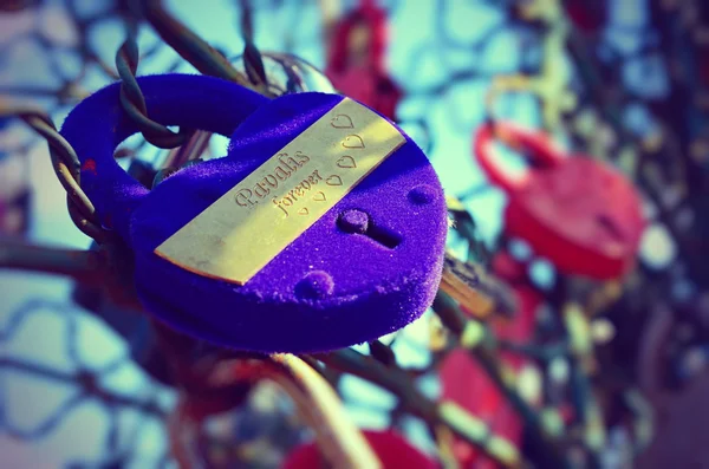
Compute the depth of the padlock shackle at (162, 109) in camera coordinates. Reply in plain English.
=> The camera is 27.6 centimeters from the padlock shackle at (162, 109).
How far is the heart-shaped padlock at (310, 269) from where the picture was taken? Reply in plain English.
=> Looks like 23.9 centimeters.
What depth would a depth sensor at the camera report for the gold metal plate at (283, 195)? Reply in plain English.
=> Somewhere near 25.2 centimeters.
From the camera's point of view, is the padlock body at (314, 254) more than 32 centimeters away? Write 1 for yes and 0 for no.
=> 0
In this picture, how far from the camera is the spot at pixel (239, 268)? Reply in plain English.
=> Around 23.8 centimeters.
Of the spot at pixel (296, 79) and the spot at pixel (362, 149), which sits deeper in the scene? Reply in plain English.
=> Farther: the spot at pixel (296, 79)
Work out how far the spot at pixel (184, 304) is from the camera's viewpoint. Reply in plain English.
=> It's 24.1 centimeters away.
